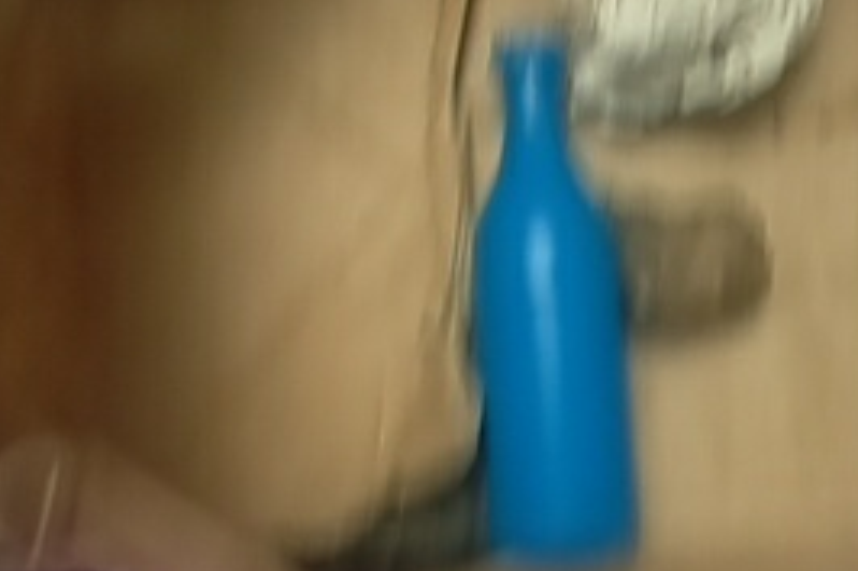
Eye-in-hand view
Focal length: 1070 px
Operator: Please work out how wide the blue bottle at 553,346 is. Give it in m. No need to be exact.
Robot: 0.03 m
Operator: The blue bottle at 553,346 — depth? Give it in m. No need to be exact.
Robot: 0.22 m
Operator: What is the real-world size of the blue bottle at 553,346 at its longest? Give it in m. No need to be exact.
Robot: 0.11 m
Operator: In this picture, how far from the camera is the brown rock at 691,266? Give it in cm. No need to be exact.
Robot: 22 cm
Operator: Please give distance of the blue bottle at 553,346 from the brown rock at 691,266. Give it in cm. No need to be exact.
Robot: 3 cm
